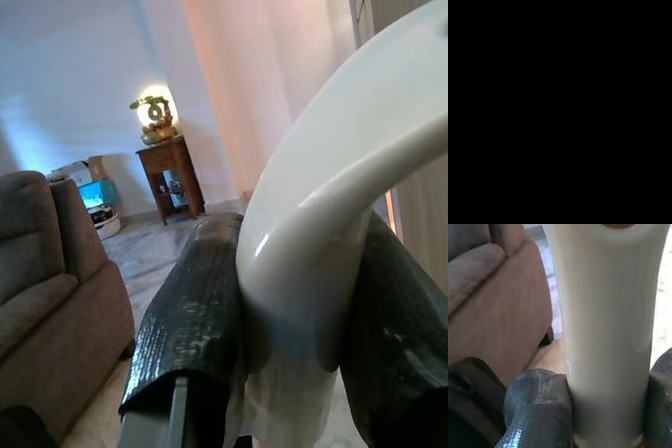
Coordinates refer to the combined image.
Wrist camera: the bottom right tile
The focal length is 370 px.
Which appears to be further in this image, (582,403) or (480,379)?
(480,379)

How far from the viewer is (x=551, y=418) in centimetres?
7.1

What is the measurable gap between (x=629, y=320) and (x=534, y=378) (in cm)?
2.9

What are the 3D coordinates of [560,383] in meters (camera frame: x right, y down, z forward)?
(0.000, 0.011, 0.088)

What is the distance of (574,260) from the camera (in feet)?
0.226

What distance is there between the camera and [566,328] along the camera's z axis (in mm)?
82

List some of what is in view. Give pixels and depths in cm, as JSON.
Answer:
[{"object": "broom handle", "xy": [606, 286], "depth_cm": 7.0}]

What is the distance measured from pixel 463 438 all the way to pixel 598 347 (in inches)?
35.46

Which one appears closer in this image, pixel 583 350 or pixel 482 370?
pixel 583 350

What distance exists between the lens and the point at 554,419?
0.071 meters

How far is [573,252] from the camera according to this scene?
0.068 m

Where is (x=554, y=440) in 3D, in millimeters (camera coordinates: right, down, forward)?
(-1, 19, 65)

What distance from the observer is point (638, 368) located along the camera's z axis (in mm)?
83

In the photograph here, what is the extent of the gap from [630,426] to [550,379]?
2.4 centimetres

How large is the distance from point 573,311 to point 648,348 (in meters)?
0.021

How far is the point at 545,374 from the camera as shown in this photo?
9.4 centimetres

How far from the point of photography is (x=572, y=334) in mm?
81

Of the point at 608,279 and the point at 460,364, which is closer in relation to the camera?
the point at 608,279
